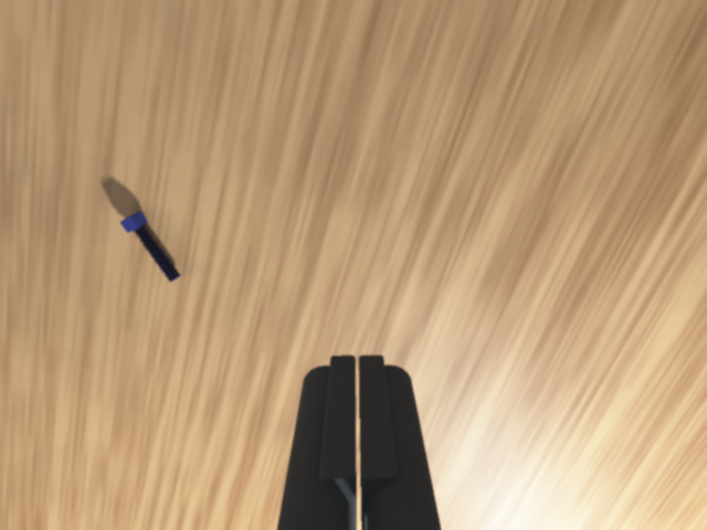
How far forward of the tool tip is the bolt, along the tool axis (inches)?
roughly 3.9 inches
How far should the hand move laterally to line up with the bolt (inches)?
3.5 inches to the left
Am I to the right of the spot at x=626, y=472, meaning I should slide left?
no
